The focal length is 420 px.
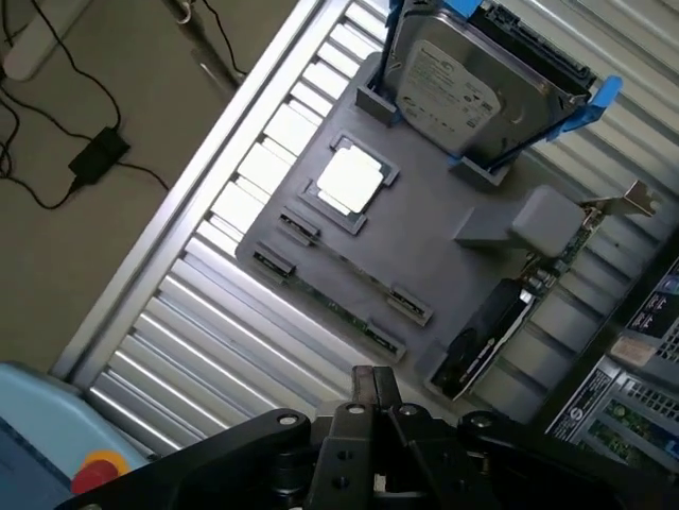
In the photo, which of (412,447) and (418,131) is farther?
(418,131)

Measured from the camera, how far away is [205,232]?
0.357 meters

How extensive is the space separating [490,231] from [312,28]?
0.231 metres

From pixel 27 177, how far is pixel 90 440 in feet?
4.047

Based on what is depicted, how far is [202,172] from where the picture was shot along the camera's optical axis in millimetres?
353

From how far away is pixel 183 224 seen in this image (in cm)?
35.7

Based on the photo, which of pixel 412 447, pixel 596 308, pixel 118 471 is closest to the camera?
pixel 412 447

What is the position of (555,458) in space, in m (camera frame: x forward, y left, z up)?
(0.087, -0.046, -0.042)

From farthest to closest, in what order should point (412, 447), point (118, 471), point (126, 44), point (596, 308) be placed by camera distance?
point (126, 44) > point (596, 308) > point (118, 471) > point (412, 447)

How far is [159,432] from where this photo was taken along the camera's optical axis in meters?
0.363

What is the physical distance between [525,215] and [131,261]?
310mm

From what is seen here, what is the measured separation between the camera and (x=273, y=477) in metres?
0.098

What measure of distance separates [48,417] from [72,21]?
1.328 meters

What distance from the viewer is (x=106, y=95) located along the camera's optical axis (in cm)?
121.3

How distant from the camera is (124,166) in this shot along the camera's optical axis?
1215 millimetres

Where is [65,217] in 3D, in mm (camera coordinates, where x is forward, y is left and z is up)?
(1228, 812, 127)

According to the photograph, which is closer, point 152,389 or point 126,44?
point 152,389

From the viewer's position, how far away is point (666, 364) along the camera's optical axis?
276mm

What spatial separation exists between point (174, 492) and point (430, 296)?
0.952ft

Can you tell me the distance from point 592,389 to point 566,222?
7.93 inches

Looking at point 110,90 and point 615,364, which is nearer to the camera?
point 615,364

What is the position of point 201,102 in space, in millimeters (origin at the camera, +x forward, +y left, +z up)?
(1200, 397, 454)

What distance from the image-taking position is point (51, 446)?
1.042ft
